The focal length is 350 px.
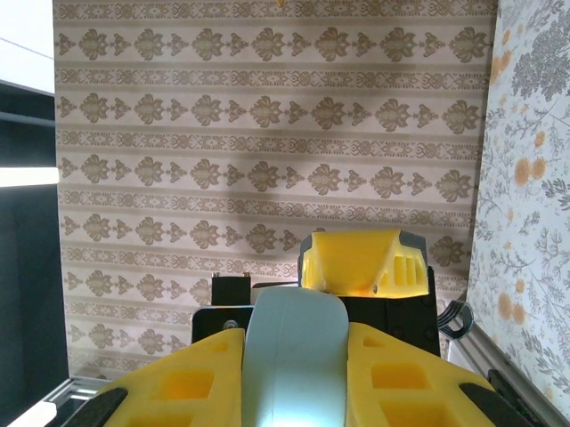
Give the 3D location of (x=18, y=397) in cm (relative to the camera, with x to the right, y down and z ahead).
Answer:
(-192.7, 131.8, 246.6)

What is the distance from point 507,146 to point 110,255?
869mm

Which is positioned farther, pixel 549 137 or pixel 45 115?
pixel 45 115

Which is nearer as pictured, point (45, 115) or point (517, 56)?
point (517, 56)

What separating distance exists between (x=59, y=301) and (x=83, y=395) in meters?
1.771

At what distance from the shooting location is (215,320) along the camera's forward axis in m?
0.183

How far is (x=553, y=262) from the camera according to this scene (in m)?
0.415

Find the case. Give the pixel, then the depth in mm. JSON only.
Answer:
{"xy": [294, 329], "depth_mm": 85}

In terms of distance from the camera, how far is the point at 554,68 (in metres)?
0.437

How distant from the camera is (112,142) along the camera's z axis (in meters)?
0.817

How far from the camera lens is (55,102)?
0.825 metres

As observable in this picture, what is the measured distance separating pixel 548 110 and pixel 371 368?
0.520 m

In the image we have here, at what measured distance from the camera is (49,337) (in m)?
2.390

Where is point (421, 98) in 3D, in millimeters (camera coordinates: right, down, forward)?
(278, -239, 717)

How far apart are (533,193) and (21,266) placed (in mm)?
2884

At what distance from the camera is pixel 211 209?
80.7cm

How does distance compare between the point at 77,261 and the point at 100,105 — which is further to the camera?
the point at 77,261

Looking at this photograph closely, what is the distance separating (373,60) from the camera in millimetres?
721
